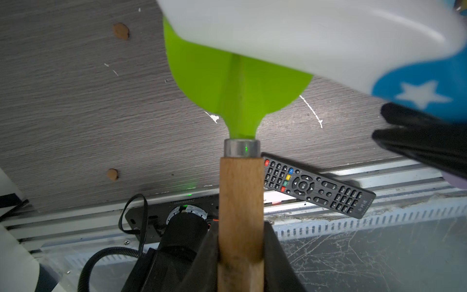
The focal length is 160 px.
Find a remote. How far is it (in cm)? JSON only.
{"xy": [316, 187], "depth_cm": 23.0}
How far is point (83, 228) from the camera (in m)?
0.27
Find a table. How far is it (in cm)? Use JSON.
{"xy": [63, 101], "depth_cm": 19.4}
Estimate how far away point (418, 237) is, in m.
0.30
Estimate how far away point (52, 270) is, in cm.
30.7
